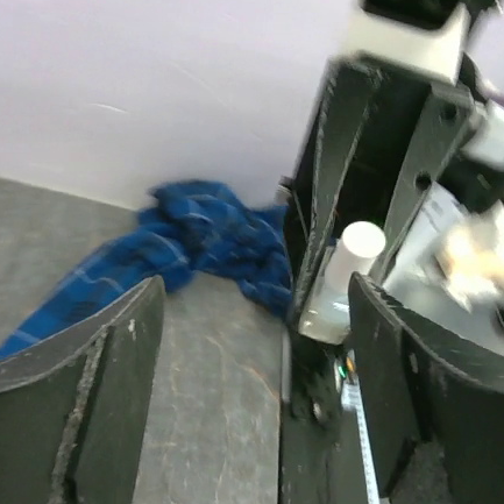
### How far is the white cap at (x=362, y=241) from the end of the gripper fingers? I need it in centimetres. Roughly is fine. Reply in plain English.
approx 5 cm

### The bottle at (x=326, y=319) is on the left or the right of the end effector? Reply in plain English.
Right for the bottle at (x=326, y=319).

